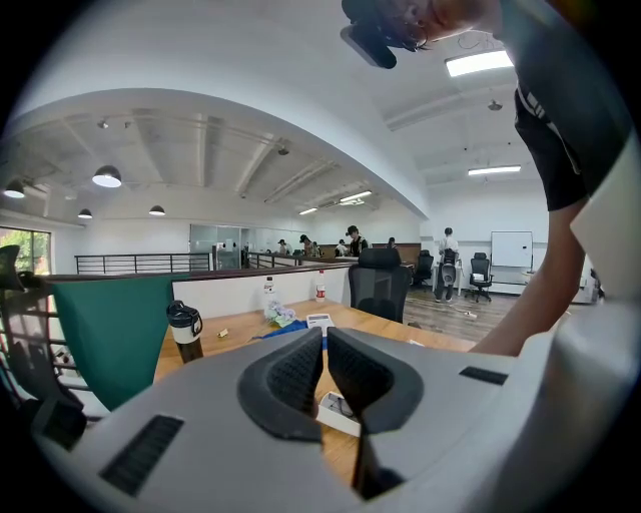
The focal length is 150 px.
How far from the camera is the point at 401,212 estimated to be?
4.29m

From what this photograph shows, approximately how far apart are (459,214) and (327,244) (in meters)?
4.11

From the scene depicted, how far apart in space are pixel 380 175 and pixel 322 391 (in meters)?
2.19

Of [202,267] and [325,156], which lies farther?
[202,267]

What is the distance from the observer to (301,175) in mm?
3913

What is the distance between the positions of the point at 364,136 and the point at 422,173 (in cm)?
266.0

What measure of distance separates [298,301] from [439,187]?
4.75 metres

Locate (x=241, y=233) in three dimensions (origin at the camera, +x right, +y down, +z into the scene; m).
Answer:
(-2.819, -0.718, 4.998)

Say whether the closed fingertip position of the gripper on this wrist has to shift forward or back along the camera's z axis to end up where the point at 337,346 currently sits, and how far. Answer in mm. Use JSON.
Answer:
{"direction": "back", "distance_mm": 19}

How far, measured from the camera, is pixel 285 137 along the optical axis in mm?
1098

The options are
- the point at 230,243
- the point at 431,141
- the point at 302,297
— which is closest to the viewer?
the point at 302,297

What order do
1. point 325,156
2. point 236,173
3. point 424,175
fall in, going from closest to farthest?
point 325,156 → point 424,175 → point 236,173

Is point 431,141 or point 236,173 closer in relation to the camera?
point 431,141

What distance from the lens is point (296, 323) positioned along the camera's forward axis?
2.227 ft

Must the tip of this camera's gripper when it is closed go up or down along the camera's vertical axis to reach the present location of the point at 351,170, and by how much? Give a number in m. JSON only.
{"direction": "up", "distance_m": 1.069}

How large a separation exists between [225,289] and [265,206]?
5156 mm

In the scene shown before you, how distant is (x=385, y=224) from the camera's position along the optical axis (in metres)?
4.59

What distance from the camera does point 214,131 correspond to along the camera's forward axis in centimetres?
214.2

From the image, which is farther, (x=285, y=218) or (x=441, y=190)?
(x=285, y=218)

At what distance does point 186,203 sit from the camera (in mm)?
3742

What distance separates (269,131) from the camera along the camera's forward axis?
1.00m

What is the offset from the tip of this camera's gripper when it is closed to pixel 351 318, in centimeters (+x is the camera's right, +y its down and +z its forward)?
(16.0, 30.5, 68.7)

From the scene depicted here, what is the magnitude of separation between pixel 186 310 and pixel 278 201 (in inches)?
218.72

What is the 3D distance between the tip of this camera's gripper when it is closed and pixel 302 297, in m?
0.97

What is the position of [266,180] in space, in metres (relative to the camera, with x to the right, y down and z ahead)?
(-1.670, -2.266, 4.253)

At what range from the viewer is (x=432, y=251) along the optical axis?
371.9 cm

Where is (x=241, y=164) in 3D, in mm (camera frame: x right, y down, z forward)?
(-2102, -2376, 3403)
